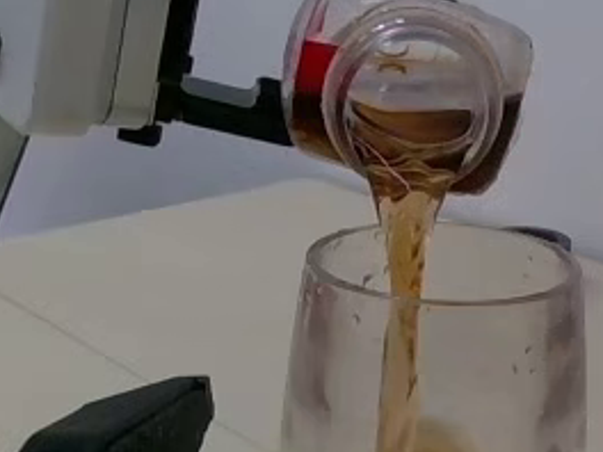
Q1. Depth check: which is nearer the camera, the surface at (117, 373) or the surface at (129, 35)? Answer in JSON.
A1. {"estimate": "surface at (129, 35)"}

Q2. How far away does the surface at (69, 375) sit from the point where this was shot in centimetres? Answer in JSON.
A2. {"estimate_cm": 53.0}

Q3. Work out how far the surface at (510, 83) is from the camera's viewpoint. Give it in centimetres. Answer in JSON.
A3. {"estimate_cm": 18.7}

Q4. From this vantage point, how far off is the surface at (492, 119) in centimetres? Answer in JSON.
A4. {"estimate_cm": 18.6}

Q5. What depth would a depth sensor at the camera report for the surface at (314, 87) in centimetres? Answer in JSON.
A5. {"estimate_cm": 19.0}

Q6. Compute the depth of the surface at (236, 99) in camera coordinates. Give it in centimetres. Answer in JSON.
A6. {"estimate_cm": 24.1}

